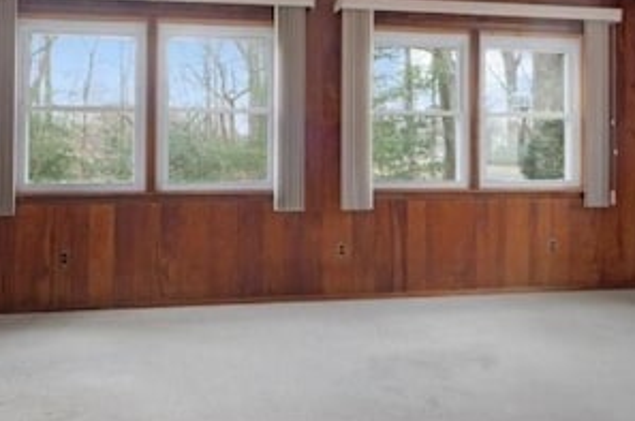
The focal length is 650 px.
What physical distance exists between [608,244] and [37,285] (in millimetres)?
4438

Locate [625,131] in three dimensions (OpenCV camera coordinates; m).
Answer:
(2.54, -0.67, 5.35)

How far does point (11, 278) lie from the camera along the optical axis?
14.9 feet

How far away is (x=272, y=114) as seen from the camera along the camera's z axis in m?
4.83

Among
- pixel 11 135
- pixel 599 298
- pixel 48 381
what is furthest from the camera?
pixel 599 298

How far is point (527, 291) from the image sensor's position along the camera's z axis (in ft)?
17.4

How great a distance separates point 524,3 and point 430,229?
1.98 metres

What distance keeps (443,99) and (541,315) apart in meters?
1.78

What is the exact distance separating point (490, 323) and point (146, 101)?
2.85 m

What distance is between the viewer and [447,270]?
519cm

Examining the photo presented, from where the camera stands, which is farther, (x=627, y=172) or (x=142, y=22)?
(x=627, y=172)

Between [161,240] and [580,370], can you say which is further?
[161,240]

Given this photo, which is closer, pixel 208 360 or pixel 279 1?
pixel 208 360

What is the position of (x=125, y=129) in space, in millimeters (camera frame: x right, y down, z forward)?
(-1416, -607, 4693)

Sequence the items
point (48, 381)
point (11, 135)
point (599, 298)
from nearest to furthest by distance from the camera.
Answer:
point (48, 381), point (11, 135), point (599, 298)

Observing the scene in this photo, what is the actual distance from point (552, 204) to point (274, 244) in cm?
229

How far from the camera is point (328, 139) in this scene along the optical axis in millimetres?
4917

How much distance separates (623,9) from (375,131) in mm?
2331

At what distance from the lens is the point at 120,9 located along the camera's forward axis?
177 inches

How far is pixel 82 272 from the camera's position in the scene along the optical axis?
4.63 meters

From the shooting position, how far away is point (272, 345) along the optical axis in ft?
12.9

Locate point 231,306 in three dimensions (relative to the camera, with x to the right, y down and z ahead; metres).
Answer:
(-0.62, 0.68, 4.80)

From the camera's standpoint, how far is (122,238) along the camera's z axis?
4.66 meters
